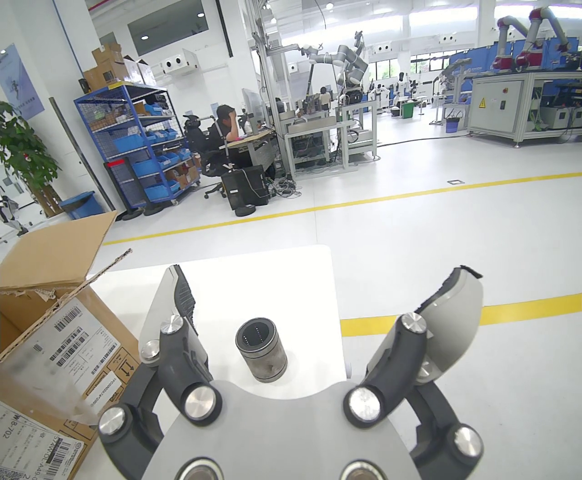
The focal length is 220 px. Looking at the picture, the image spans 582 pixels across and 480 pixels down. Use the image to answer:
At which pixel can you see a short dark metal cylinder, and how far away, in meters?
(261, 349), 0.251 meters

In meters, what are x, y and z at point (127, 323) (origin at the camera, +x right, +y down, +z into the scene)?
(-0.320, 0.173, 0.438)

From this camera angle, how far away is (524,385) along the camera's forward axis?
2.236 ft

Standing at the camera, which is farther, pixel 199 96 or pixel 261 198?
pixel 199 96

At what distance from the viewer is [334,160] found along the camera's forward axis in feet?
12.139

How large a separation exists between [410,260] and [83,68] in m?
4.025

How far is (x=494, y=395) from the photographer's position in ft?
2.259

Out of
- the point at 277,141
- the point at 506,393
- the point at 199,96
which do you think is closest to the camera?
the point at 506,393

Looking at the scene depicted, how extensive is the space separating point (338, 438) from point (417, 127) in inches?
218.30

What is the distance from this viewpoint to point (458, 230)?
1436 millimetres

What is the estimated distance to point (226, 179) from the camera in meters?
2.630

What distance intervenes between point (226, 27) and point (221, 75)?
0.909 metres

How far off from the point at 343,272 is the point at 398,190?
4.206ft

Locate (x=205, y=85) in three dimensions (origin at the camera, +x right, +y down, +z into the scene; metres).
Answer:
(-1.928, -3.518, 5.038)

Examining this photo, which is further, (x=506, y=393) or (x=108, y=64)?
(x=108, y=64)

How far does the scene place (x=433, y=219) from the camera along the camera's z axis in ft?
5.277

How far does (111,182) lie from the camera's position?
3286 millimetres

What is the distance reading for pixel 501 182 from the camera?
1843 mm
